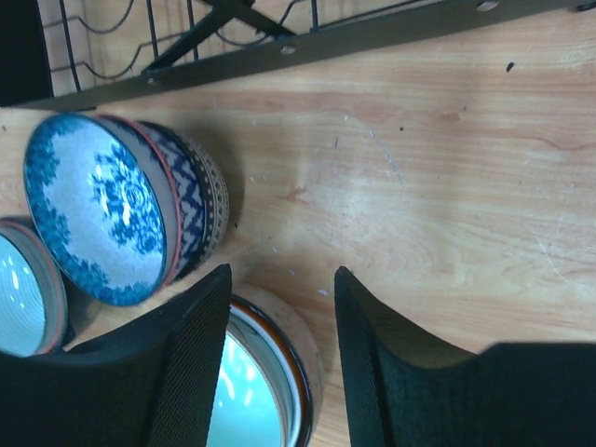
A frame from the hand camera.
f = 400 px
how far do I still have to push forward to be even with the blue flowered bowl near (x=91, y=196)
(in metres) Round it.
0.11
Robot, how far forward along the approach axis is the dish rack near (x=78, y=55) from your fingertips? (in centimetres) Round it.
26
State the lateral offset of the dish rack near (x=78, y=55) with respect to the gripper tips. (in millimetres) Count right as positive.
-191
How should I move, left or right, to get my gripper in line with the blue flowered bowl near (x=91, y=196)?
left
